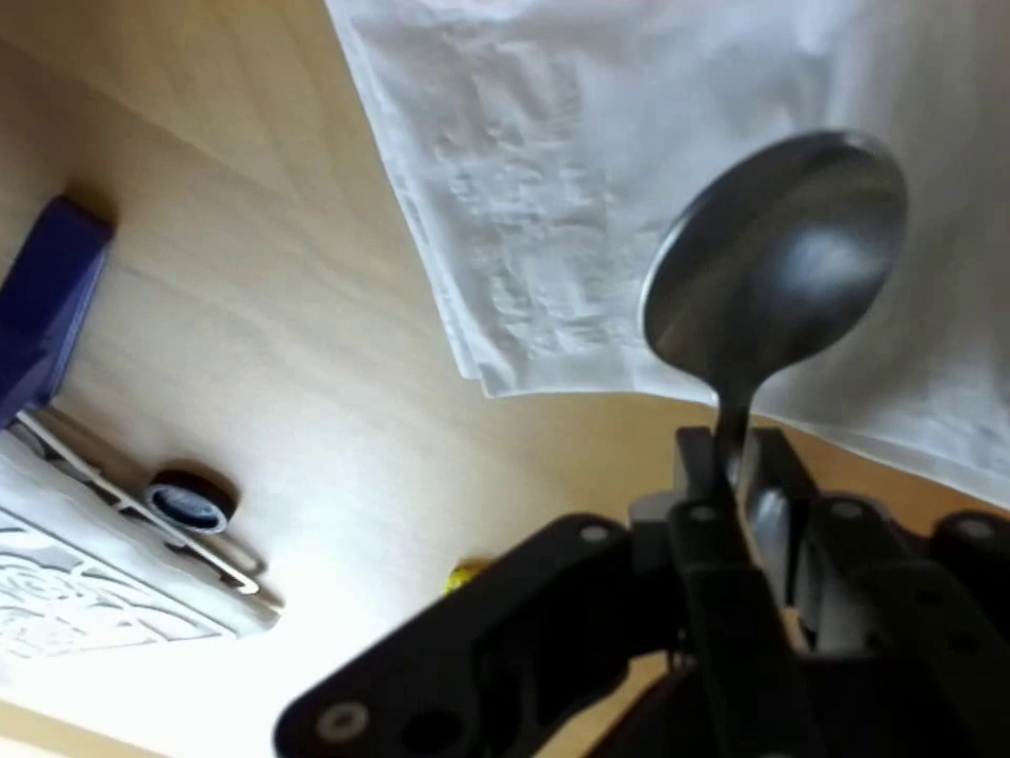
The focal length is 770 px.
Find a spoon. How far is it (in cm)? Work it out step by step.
Location: (783, 243)
Endpoints: (688, 373), (869, 139)
Size in pixels = sqrt((869 - 688)^2 + (373 - 139)^2) = 296 px
Real size ≈ 5.4 cm
Depth = focal length * real size / size in pixels = 770 * 5.4 / 296 = 14.0 cm
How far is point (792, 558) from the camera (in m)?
0.14
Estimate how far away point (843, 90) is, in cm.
14.3
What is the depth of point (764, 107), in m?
0.15
